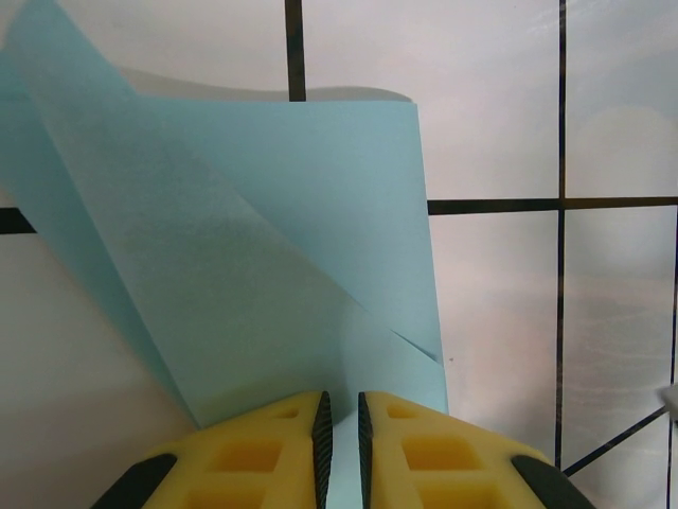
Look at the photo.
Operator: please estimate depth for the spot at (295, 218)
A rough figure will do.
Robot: 4 inches
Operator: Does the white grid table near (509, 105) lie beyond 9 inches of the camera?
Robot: no
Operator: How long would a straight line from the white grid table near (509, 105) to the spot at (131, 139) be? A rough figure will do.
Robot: 4 inches
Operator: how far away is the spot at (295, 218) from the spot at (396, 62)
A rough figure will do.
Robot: 2 inches
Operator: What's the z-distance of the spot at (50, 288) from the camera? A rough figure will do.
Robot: 3 inches
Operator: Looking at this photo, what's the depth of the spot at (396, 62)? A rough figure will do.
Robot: 4 inches
